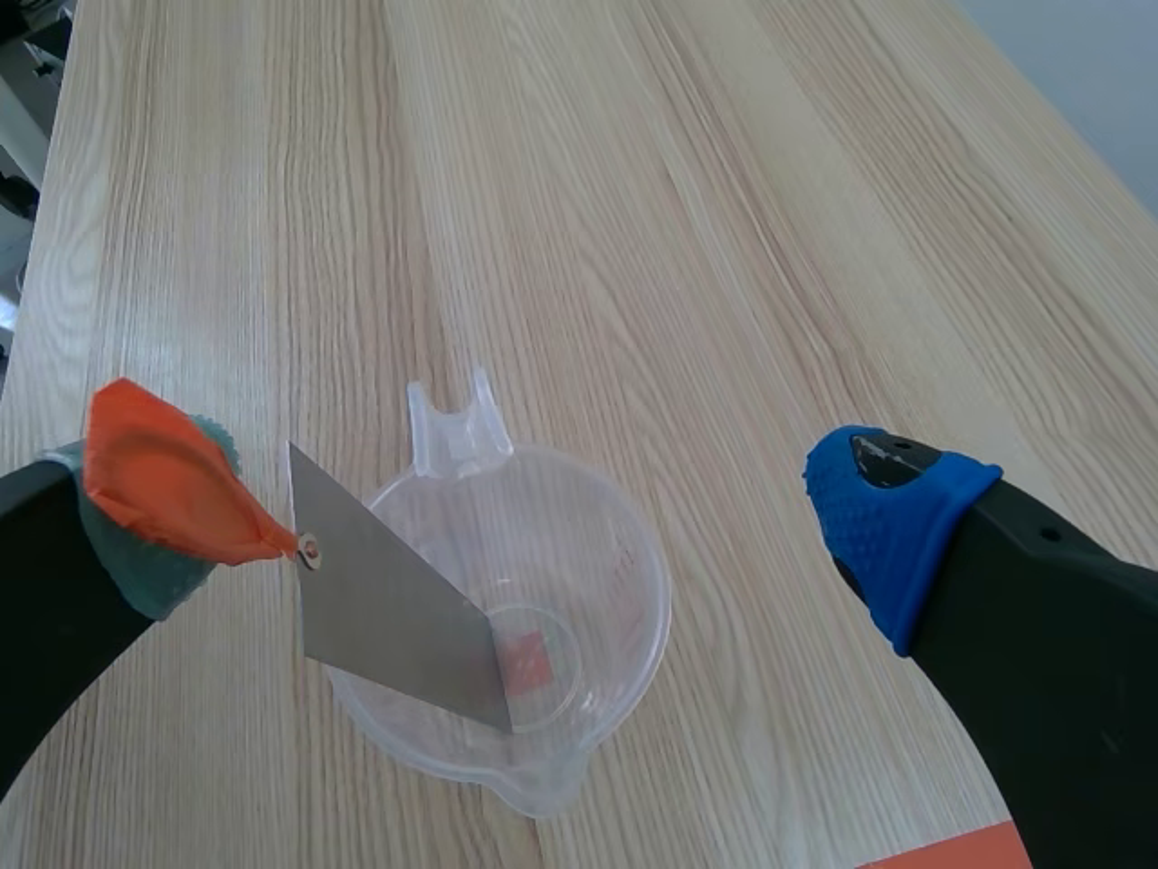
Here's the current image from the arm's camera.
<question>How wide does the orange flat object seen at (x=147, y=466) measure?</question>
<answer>15 millimetres.</answer>
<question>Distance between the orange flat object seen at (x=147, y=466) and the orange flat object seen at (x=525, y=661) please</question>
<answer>200 millimetres.</answer>
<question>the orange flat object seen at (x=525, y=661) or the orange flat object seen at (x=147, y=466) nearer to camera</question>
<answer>The orange flat object seen at (x=147, y=466).</answer>
